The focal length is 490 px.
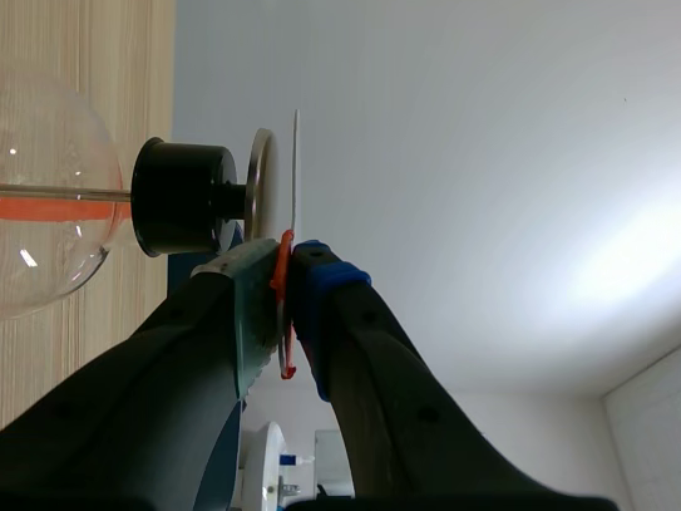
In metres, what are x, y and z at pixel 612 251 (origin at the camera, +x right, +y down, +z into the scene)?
(0.918, -0.013, 1.657)

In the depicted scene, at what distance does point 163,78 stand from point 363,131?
0.787m

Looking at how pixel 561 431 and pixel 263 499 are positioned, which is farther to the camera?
pixel 561 431

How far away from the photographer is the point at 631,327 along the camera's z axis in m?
2.110

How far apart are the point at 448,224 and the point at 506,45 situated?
62.5cm

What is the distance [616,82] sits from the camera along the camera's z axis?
43.57 inches

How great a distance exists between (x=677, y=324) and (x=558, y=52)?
61.91 inches

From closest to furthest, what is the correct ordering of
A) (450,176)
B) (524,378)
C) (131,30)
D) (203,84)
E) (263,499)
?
(131,30) → (203,84) → (450,176) → (263,499) → (524,378)

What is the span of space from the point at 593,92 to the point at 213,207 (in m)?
1.219

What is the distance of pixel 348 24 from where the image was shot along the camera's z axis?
38.82 inches

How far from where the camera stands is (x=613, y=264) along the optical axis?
1.715m

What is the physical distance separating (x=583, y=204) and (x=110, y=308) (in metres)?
1.409

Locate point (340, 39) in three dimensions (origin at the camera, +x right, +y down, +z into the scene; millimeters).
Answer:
(0, -450, 1013)

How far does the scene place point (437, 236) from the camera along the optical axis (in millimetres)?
1606

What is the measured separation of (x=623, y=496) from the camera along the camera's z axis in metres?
2.588

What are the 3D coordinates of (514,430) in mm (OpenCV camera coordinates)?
(977, 978, 2768)

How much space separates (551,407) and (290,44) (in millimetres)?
2603

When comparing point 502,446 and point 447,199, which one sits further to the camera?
point 502,446

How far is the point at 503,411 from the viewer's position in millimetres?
2821

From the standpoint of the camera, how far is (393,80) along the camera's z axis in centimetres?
110.3

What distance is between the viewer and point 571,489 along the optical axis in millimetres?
2605

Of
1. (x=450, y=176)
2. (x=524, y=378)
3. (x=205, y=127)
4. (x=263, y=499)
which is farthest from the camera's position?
(x=524, y=378)

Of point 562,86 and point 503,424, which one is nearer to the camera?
point 562,86
